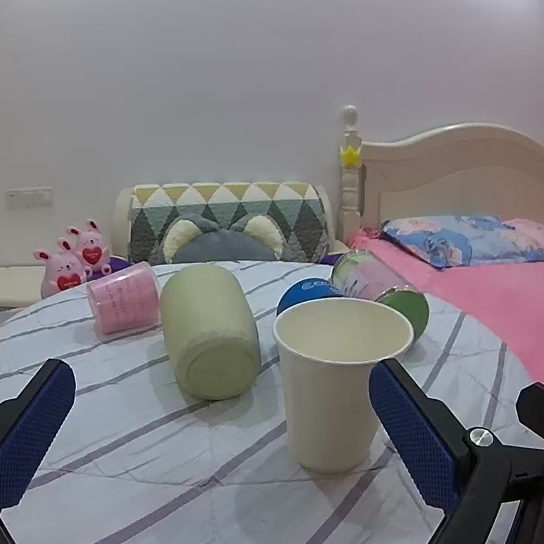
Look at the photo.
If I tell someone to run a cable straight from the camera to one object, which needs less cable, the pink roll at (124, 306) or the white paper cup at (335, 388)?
The white paper cup
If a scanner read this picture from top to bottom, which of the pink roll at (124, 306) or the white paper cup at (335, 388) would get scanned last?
The white paper cup
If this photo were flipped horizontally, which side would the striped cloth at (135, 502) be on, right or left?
Right
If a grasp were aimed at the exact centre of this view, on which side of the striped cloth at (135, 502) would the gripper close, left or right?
Right
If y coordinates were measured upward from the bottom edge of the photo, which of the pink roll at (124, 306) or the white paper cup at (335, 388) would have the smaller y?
The white paper cup
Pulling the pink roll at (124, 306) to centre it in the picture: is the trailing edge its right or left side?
Left
